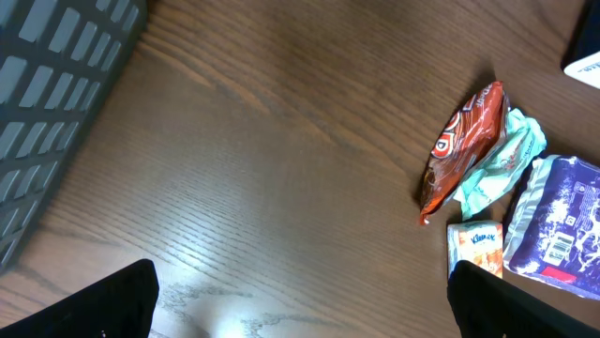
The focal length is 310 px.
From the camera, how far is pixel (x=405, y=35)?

roughly 0.321 m

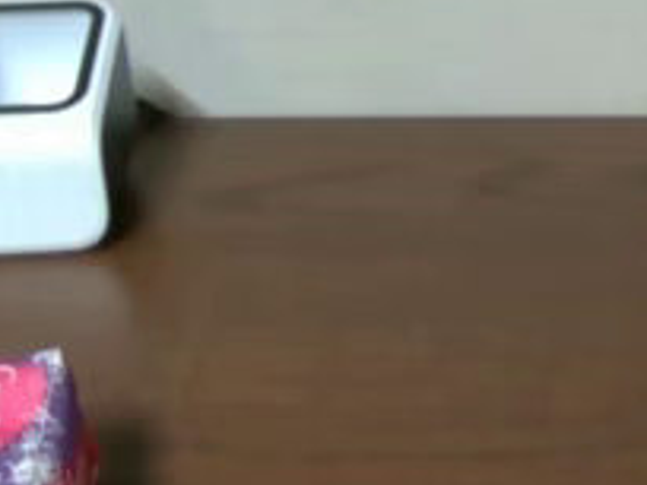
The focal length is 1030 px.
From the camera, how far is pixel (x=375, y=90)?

roughly 0.611 m

